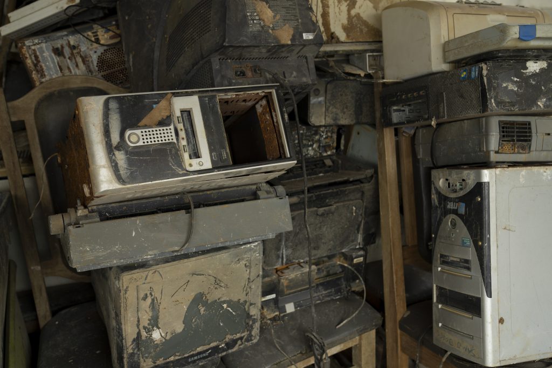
Please report the distance between the lens and the wooden post at [409, 204]. Report lengths in millimeters. Reply in plain English.
Maybe 1172 millimetres.
Depth check: which is nearer the camera, the surface at [261, 209] or the surface at [543, 138]? Reply in plain English.
It's the surface at [261, 209].
Estimate the distance from the camera to the wooden beam at [389, 237]. Report lengths in millimeters. Reply in plain English.
Around 1142 millimetres.
Please determine how far apart the wooden post at [409, 204] and the wooden beam at [389, 237] are. Report lengths in millimeters. Reply in plain English.
About 91 millimetres apart.
